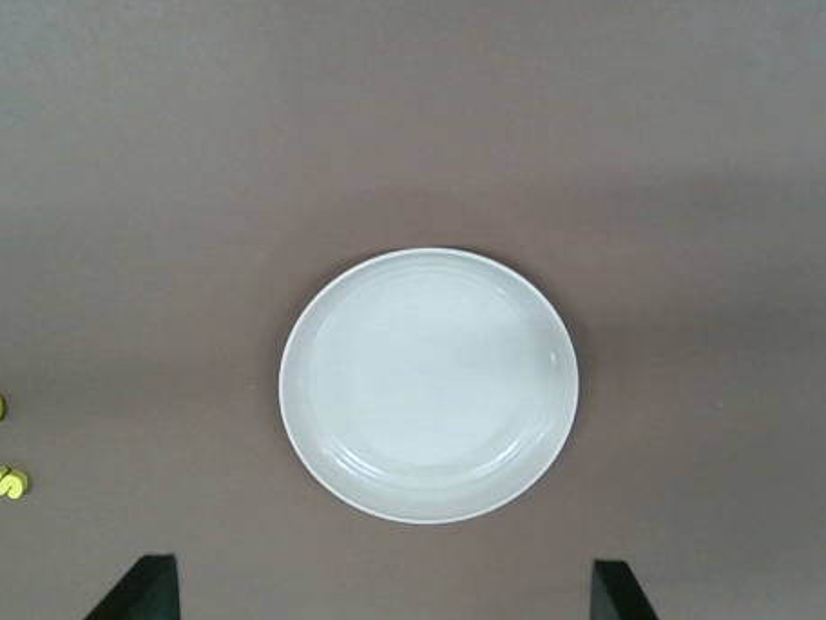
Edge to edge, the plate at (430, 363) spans 198 millimeters.
